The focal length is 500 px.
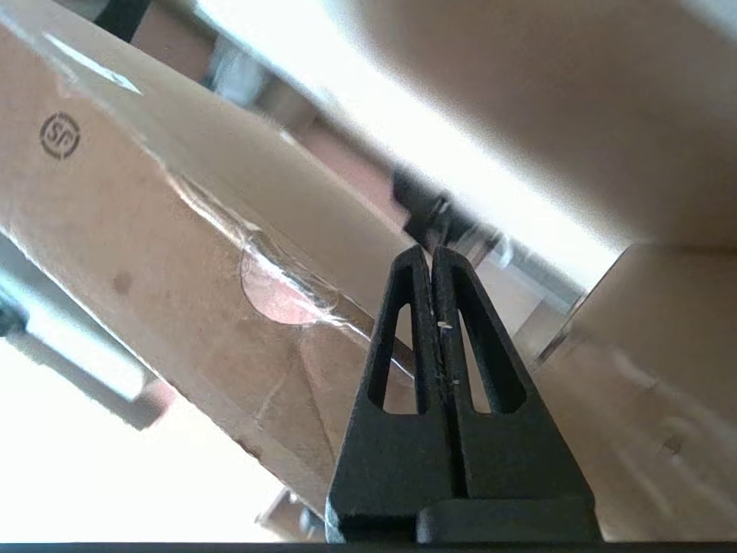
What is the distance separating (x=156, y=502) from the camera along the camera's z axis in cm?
168.7

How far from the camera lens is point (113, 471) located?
168.5 cm

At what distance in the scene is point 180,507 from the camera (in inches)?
66.18

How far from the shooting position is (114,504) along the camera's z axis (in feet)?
5.566

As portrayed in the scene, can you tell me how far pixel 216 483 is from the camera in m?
1.666

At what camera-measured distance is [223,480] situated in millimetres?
1664

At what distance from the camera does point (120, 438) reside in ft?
5.479

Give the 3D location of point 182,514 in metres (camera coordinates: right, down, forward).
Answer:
(-0.627, 0.805, 1.683)

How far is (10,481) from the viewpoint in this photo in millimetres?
1705

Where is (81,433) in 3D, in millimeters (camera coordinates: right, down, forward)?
(-954, 524, 1674)

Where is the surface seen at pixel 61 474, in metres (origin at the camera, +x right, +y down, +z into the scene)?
(-1.036, 0.667, 1.694)

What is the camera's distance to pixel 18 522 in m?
1.719
